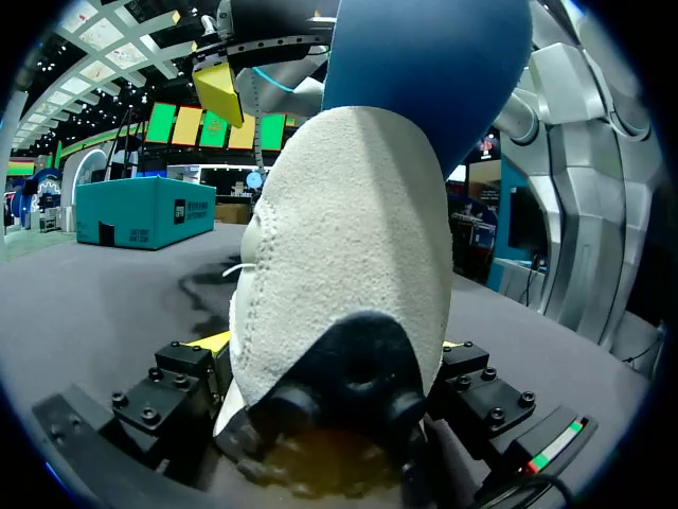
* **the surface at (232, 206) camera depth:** 299 centimeters
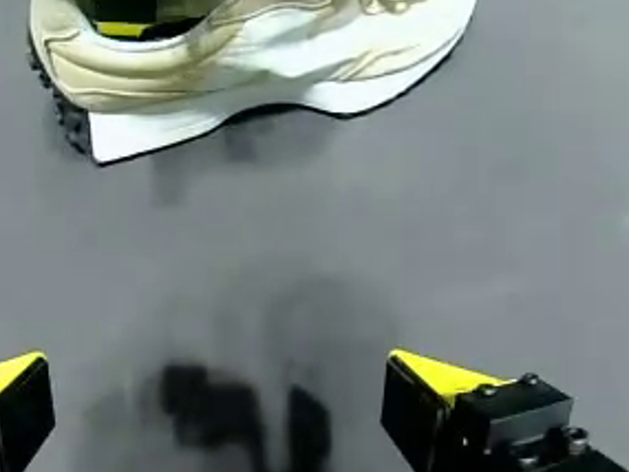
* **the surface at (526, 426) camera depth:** 7 centimeters
